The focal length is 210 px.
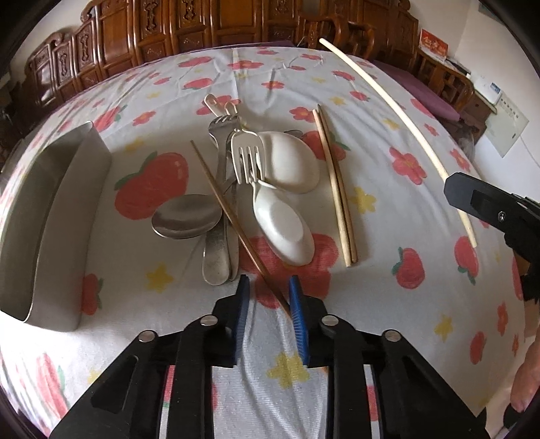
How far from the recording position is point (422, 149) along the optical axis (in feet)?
0.701

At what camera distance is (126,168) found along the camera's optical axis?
17.3 cm

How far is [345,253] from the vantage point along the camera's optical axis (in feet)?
0.454

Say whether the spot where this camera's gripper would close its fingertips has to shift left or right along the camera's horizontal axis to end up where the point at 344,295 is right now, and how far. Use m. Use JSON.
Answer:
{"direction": "right", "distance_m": 0.050}

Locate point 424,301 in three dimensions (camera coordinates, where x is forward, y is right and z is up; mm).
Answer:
(125, 123, -57)

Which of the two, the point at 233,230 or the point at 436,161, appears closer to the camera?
the point at 436,161

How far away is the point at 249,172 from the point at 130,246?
110mm

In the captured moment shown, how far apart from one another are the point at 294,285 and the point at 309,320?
0.094 ft

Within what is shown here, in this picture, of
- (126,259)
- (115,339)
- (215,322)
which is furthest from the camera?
(126,259)

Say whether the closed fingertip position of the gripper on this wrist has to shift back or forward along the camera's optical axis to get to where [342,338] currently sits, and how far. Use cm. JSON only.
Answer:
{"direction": "back", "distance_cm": 6.5}

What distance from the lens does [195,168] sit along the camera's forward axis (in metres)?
0.173

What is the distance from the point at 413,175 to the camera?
0.608 feet

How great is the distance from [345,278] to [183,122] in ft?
0.765

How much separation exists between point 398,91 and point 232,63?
14.24 inches

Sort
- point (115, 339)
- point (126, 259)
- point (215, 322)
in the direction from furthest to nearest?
1. point (126, 259)
2. point (115, 339)
3. point (215, 322)

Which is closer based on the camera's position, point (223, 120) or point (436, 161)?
point (436, 161)

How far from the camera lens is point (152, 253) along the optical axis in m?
0.135

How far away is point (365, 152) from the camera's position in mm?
194

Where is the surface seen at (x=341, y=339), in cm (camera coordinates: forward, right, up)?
(6.6, 2.6, -4.0)

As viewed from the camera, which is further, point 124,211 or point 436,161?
point 124,211

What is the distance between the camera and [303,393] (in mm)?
97

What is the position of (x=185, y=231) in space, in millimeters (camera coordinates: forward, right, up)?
(123, -53, -1)

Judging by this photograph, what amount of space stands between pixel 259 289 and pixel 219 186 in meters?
0.088

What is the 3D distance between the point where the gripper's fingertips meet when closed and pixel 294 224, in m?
0.041

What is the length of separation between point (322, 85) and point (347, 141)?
154 mm

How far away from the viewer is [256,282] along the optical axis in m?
0.130

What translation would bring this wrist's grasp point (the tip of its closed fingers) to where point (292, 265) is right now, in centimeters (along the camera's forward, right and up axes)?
(0.6, 1.5, 1.1)
